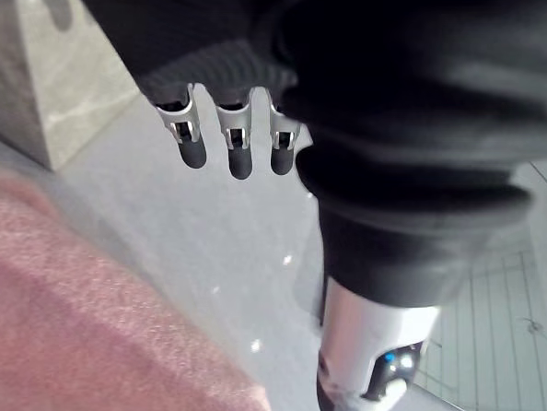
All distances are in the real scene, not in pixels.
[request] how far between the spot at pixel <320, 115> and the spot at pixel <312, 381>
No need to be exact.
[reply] That's roughly 0.30 m.
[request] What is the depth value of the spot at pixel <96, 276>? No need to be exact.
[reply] Estimated at 0.21 m.
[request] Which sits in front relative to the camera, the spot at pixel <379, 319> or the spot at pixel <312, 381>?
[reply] The spot at pixel <379, 319>, by the look of it.
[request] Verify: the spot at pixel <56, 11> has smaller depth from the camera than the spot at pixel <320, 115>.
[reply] no
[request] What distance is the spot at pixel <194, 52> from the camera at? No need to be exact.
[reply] It's about 0.07 m away.
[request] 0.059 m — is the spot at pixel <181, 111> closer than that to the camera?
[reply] no
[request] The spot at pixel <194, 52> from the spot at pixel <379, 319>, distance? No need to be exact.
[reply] About 0.07 m.
